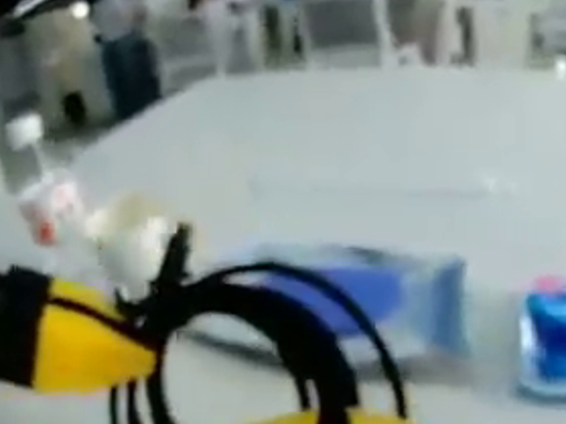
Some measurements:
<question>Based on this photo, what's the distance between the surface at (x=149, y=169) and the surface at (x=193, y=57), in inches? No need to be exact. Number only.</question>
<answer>94</answer>
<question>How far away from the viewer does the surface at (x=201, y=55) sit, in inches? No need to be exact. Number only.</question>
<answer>109</answer>
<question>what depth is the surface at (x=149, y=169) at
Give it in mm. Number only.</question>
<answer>648</answer>
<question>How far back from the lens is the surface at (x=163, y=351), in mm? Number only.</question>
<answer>159</answer>
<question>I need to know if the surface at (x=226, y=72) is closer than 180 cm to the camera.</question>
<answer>nope</answer>
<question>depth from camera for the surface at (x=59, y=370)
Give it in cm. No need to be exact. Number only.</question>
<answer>12</answer>
